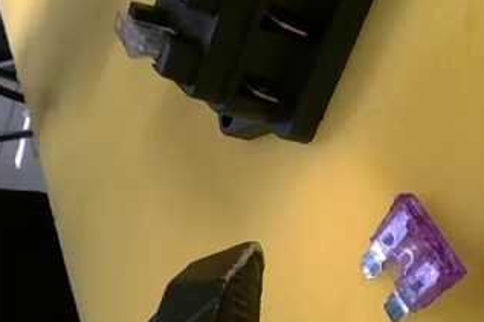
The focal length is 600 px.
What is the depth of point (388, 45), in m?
0.12
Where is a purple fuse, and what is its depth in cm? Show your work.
Location: (409, 249)
Endpoints: (380, 225), (433, 300)
Apparent size = sqrt((433 - 380)^2 + (300 - 225)^2) = 92 px
Physical size: about 1.7 cm
Depth = focal length * physical size / apparent size = 600 * 1.7 / 92 = 11.1 cm
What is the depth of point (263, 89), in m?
0.13
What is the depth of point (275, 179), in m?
0.14
